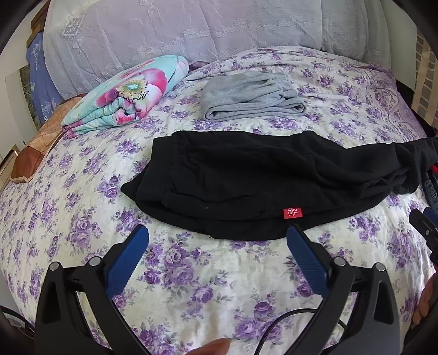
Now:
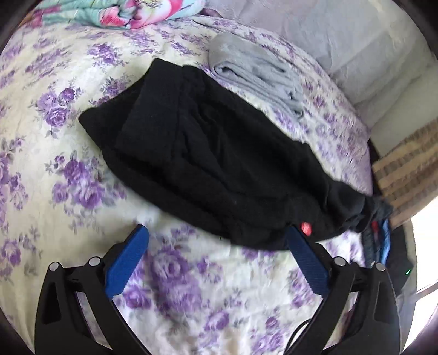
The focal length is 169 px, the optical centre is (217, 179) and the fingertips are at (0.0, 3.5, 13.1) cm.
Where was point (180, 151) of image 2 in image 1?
[169, 189]
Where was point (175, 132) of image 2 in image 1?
[165, 179]
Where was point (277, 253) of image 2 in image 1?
[268, 241]
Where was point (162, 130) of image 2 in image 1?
[159, 181]
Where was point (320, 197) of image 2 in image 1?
[313, 177]
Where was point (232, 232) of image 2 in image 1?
[206, 229]
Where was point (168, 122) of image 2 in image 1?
[163, 175]
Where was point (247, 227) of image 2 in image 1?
[218, 224]
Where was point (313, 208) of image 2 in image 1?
[302, 190]
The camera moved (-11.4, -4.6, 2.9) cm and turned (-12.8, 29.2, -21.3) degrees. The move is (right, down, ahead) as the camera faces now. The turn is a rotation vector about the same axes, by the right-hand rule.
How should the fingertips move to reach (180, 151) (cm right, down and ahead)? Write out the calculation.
Same point in image 1: (169, 189)
Lens distortion: small
With the camera's turn undone = (169, 189) rotated by (12.8, -29.2, 21.3) degrees = (54, 101)
Shift in x = 54 - 180 = -126 px
Pixels from centre = 54 - 217 = -163 px
Depth = (focal length × move right - pixels from centre × move ahead) / shift = (169 × (-11.4) - (-163) × 2.9) / (-126) = (-1926.6 - (-472.7)) / (-126) = -1453.9 / (-126) = 11.5 cm
Right of the camera = (x - centre x) × depth / focal length = (180 - 217) × 11.5 / 169 = -2.5 cm
Down from the camera = (y - centre y) × depth / focal length = (151 - 179) × 11.5 / 169 = -1.9 cm
From the fingertips = (right, down, depth) - fingertips = (-2.5, -1.9, 11.5) - (0.0, 3.5, 13.1) = (-2.5, -5.4, -1.6) cm
Is that point where the fingertips would close? no
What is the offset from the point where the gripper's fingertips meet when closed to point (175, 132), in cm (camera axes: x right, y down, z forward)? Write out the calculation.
Same point in image 1: (165, 179)
Lens distortion: small
With the camera's turn undone = (165, 179) rotated by (12.8, -29.2, 21.3) degrees = (51, 85)
Shift in x = 51 - 175 = -124 px
Pixels from centre = 51 - 217 = -166 px
Depth = (focal length × move right - pixels from centre × move ahead) / shift = (169 × (-11.4) - (-166) × 2.9) / (-124) = (-1926.6 - (-481.4)) / (-124) = -1445.2 / (-124) = 11.7 cm
Right of the camera ≈ -3.0 cm
Down from the camera ≈ -3.4 cm
From the fingertips = (right, down, depth) - fingertips = (-3.0, -3.4, 11.7) - (0.0, 3.5, 13.1) = (-3.0, -6.9, -1.4) cm
Is that point where the fingertips would close? no
